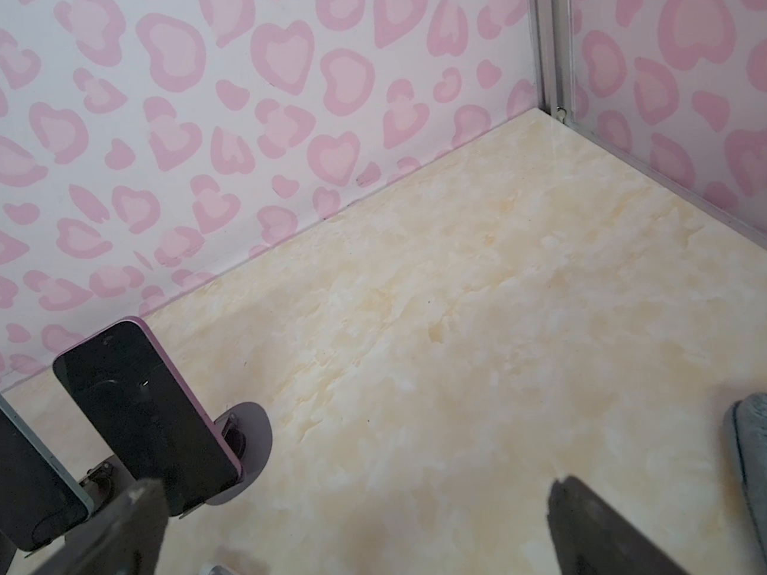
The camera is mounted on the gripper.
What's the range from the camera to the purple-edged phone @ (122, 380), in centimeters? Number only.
28.0
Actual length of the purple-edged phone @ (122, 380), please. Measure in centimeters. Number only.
14.5
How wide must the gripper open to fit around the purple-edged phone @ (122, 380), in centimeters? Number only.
7.3
